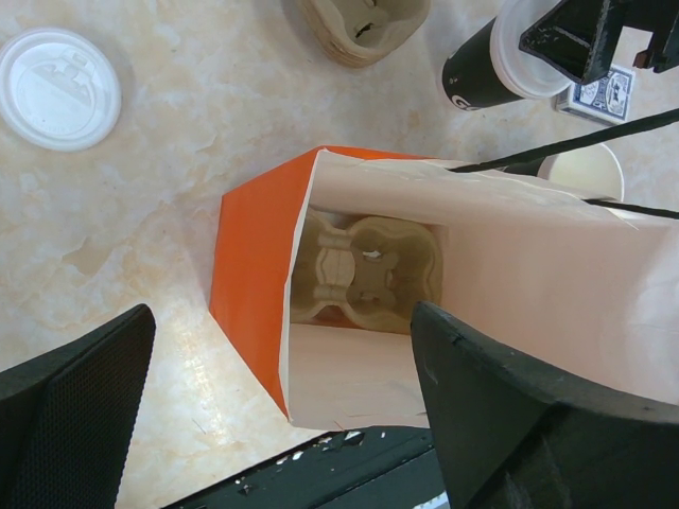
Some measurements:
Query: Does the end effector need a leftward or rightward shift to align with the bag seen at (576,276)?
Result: Right.
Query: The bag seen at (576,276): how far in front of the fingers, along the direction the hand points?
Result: About 3.3 inches, forward only.
